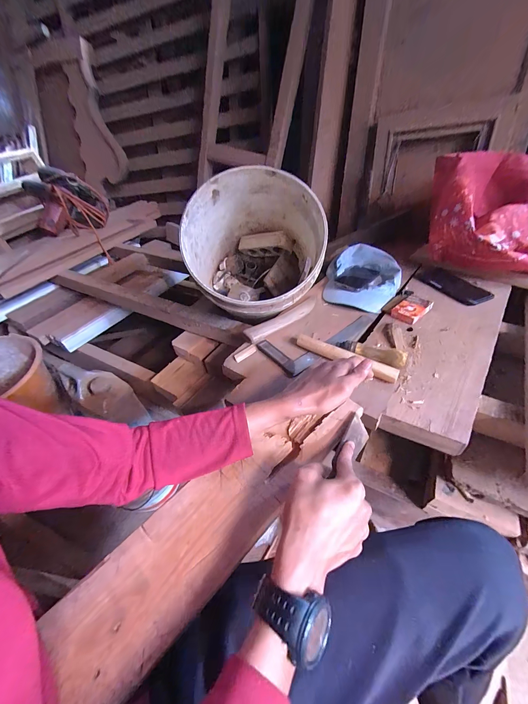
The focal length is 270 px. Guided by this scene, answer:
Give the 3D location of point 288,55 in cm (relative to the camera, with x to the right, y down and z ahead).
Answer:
(5.9, -70.9, 64.6)

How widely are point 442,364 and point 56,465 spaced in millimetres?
596

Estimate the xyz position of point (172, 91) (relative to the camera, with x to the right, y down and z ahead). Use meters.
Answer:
(-0.489, -1.391, 1.446)

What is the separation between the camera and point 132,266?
120.0 centimetres

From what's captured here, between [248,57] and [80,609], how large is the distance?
138.4 centimetres

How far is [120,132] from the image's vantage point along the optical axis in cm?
151.5

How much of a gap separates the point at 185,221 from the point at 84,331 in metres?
0.675

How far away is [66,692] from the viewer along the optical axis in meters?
0.250

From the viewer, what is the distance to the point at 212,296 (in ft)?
1.810

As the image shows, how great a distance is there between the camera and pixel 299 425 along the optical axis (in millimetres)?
425

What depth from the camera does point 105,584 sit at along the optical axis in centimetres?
30.6

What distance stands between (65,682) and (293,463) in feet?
0.987

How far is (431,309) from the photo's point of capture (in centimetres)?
61.3

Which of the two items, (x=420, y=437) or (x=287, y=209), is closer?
(x=420, y=437)

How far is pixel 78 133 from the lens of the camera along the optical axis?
1.516m

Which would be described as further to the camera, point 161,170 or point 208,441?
point 161,170

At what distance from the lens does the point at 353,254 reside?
784 mm

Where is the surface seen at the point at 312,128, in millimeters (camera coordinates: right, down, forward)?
(143, -662, 800)

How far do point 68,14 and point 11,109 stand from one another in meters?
0.599

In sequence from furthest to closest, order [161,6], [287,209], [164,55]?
1. [164,55]
2. [161,6]
3. [287,209]

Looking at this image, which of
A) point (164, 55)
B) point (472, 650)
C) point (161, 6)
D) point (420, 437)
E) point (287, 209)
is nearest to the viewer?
point (472, 650)

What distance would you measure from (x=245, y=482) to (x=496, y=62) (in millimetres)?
1155
